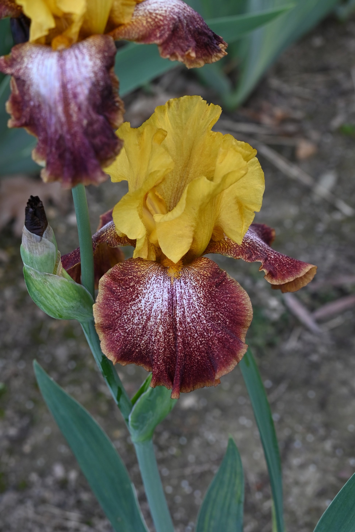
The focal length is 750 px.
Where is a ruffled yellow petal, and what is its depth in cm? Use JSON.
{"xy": [186, 182], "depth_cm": 36.6}
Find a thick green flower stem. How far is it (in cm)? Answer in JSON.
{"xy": [88, 284], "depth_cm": 36.7}
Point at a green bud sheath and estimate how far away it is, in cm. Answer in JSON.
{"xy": [49, 270], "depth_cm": 35.1}
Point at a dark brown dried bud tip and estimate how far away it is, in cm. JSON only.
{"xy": [35, 216], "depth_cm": 34.6}
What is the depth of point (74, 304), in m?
0.354
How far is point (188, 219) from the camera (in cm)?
34.7
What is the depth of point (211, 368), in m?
0.340
